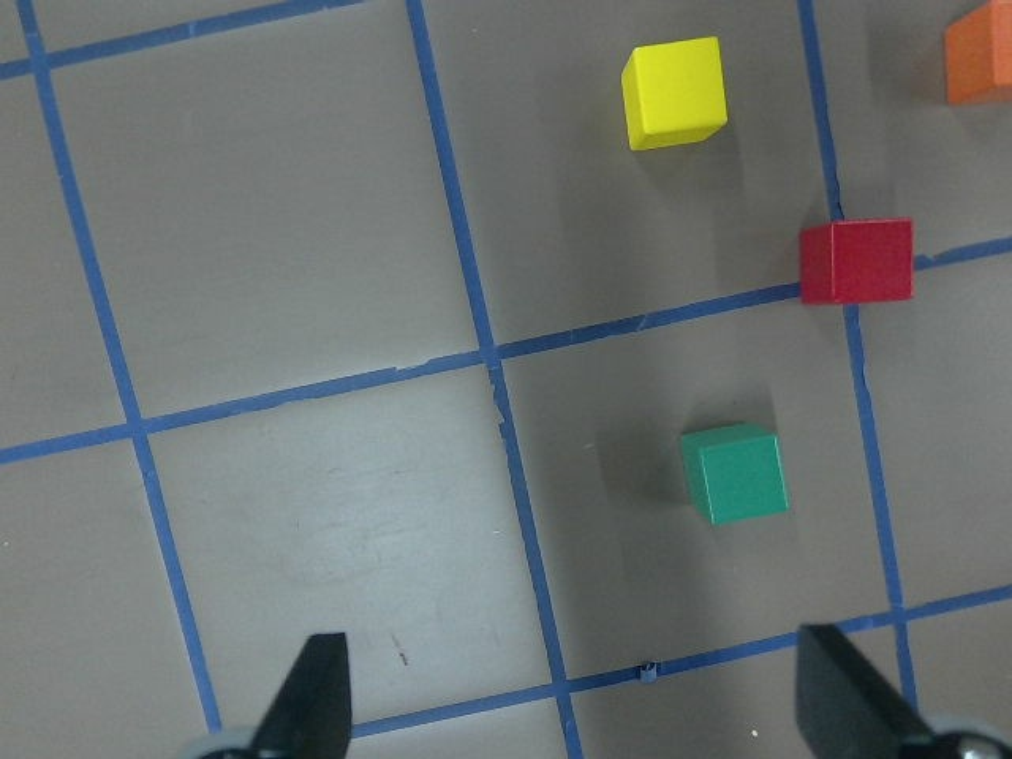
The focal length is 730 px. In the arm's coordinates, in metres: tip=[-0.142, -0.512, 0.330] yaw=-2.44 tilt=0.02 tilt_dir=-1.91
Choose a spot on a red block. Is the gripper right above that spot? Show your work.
Red block: pixel (856, 261)
Going straight down, the gripper lands at: (521, 419)
Gap right in the image ≈ 0.201 m
Gap up in the image ≈ 0.100 m
Image right, in the arm's axes = (cos(yaw), sin(yaw)) = (cos(-2.44), sin(-2.44)) = (-0.764, -0.645)
Image up, in the arm's axes = (-sin(yaw), cos(yaw)) = (0.645, -0.764)
Move = gap right × image right + gap up × image up = 0.201 × (-0.764, -0.645) + 0.100 × (0.645, -0.764) = (-0.089, -0.206) m
Target = tip + move = (-0.142, -0.512) + (-0.089, -0.206) = (-0.231, -0.718) m
Distance to move = √((-0.089)² + (-0.206)²) = 0.224 m
Lined up (within 0.02 m)? 0.224 ≥ 0.02, so no
